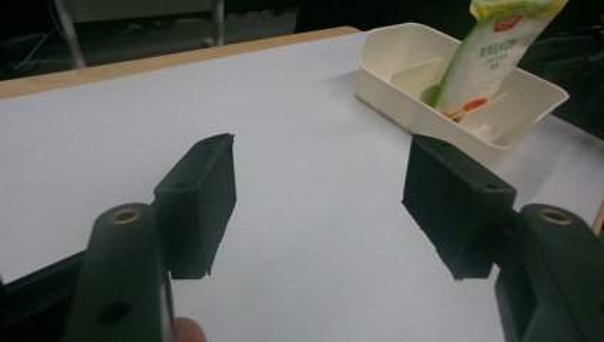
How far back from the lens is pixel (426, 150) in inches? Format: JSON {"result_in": 3.8}
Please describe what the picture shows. The picture shows two dark gripper jaws above a white tabletop, with a cream container holding a green and white packet towards the upper right.
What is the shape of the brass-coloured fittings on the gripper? The brass-coloured fittings are ring-shaped.
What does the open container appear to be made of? The open container appears to be made of plastic.
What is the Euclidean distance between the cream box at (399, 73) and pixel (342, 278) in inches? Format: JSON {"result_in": 11.5}
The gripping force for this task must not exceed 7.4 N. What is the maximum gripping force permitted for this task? 7.4 N
